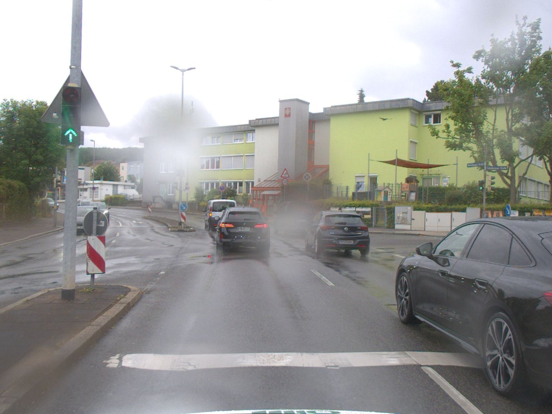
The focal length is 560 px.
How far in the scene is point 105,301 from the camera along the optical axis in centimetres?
909

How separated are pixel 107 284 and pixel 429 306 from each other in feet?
17.3

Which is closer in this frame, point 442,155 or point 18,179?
point 18,179

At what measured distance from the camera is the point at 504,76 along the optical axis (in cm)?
3471

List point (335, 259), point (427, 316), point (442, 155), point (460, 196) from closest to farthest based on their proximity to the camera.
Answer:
point (427, 316), point (335, 259), point (460, 196), point (442, 155)

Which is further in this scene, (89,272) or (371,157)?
(371,157)

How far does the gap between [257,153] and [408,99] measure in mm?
20730

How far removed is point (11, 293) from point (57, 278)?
2.39 ft

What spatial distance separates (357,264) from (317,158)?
4854 cm

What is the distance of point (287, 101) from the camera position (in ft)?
197

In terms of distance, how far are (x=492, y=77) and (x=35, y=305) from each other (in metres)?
32.6

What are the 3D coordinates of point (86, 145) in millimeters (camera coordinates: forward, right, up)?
(8373, -2871, 892)

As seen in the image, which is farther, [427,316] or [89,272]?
[89,272]

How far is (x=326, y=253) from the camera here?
17.9 metres

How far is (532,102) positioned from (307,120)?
27.4 m

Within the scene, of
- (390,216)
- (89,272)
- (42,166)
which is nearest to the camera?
(89,272)

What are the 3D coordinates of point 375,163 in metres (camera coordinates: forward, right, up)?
(55.89, 9.96, 4.15)

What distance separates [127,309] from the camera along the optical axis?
799 centimetres

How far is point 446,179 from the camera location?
179 feet

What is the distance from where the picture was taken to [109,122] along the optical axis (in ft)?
27.9

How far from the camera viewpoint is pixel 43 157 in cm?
3863

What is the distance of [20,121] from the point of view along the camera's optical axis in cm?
3813

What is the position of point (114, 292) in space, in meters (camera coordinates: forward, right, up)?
(9.14, -2.66, -1.35)
